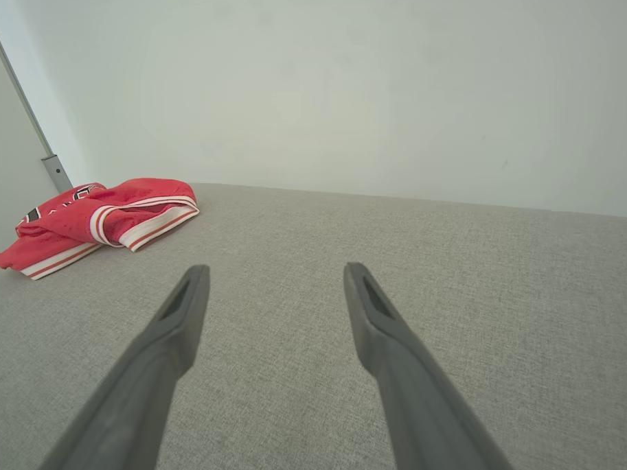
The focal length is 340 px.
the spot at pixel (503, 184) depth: 52.4 centimeters
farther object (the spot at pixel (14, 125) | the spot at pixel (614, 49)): the spot at pixel (14, 125)
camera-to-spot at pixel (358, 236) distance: 33.4 centimeters
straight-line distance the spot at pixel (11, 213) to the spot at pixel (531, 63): 121.1 centimeters
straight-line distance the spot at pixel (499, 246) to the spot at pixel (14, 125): 119.7 centimeters
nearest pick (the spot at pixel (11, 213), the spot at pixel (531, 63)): the spot at pixel (531, 63)
